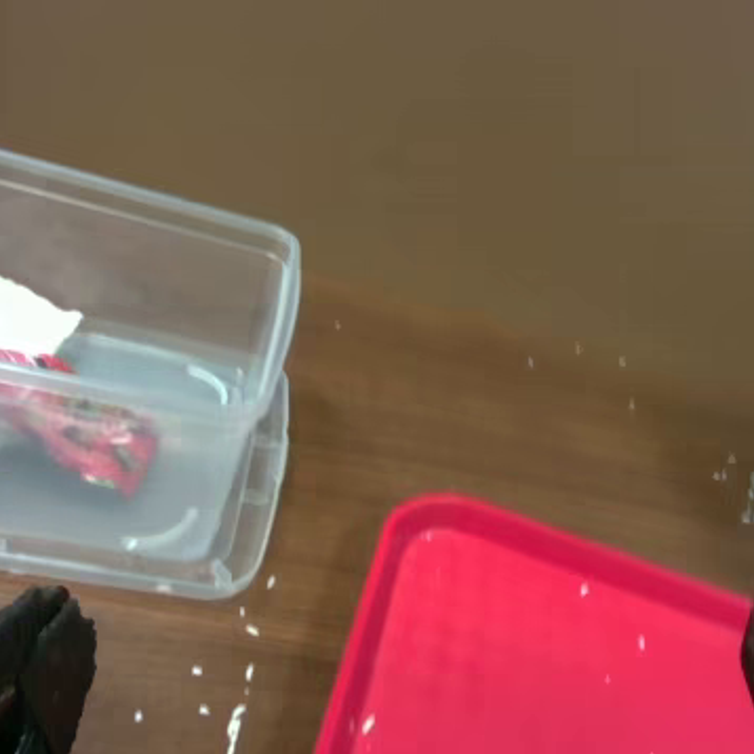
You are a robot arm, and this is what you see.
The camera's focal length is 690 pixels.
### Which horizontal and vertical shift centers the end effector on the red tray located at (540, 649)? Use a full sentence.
To center the red tray on the tool axis, the gripper moves 2.4 inches to the right and 7.8 inches down.

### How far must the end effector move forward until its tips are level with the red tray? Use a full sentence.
To be level with the red tray, the gripper must still advance 6.9 inches.

